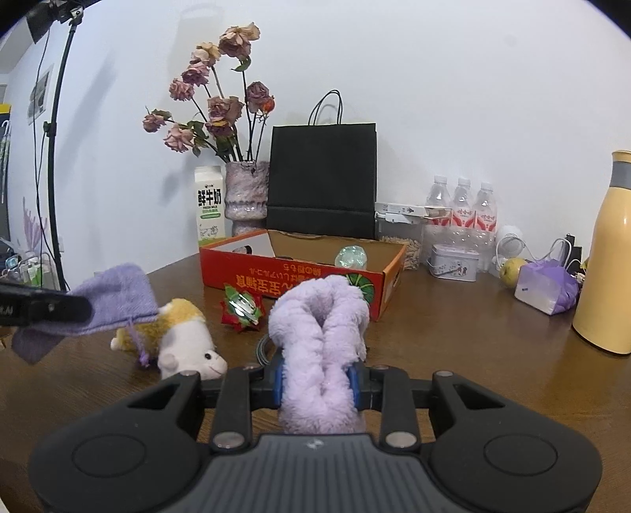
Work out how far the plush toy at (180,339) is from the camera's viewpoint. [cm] Roughly 25.2 centimetres
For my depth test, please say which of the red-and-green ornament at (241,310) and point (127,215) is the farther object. Point (127,215)
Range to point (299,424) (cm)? Roughly 9.3 centimetres
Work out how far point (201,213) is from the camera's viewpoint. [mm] Roughly 674 millimetres
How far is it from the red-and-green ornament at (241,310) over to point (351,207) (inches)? Roughly 15.0 inches
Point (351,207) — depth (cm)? Roughly 63.1 centimetres
